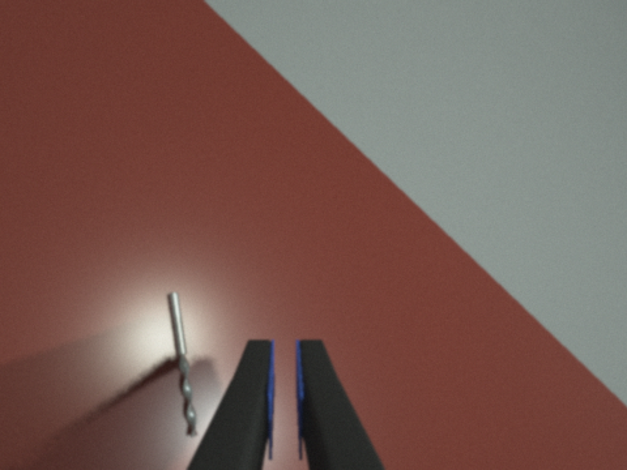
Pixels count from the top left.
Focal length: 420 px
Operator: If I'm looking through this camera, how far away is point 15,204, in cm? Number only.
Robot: 15.8
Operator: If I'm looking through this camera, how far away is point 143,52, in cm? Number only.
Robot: 20.5
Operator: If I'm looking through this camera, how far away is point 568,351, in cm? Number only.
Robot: 32.0
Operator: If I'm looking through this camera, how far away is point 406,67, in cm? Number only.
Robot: 31.5
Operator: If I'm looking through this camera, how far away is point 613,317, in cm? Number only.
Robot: 36.5
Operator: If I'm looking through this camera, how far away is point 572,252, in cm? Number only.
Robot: 36.1
